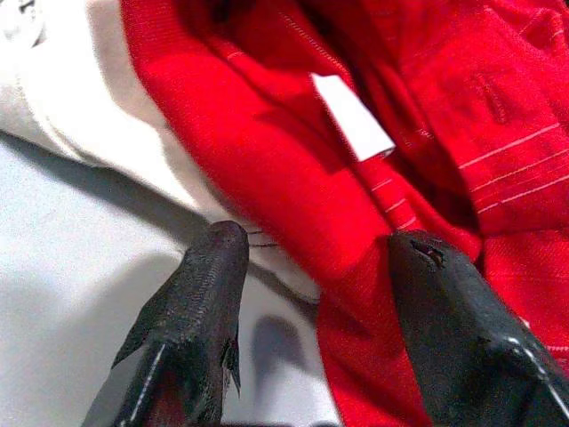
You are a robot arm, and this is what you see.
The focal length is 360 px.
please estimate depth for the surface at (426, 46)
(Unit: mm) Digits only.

113

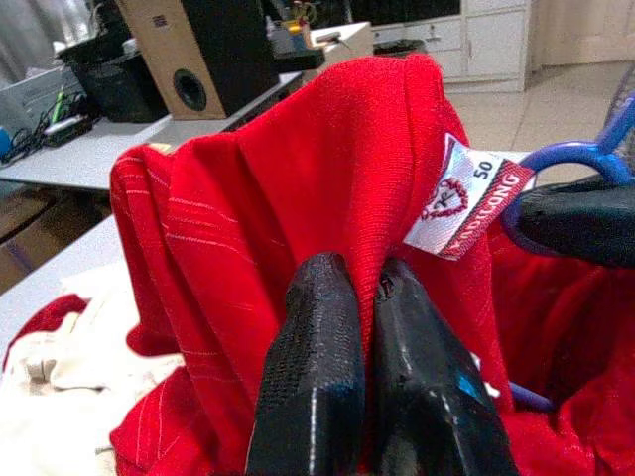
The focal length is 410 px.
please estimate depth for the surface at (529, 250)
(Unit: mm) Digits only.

154

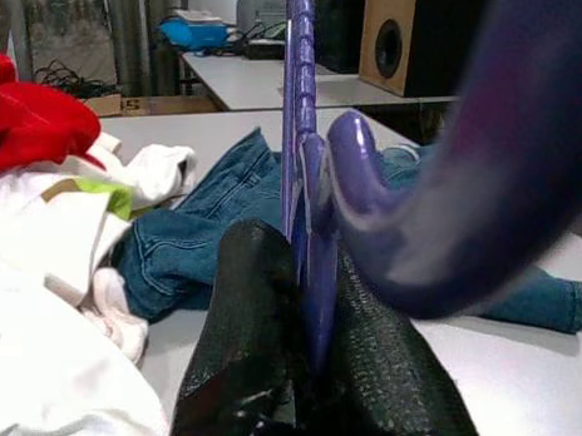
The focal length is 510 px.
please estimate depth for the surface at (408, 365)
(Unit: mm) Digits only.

61

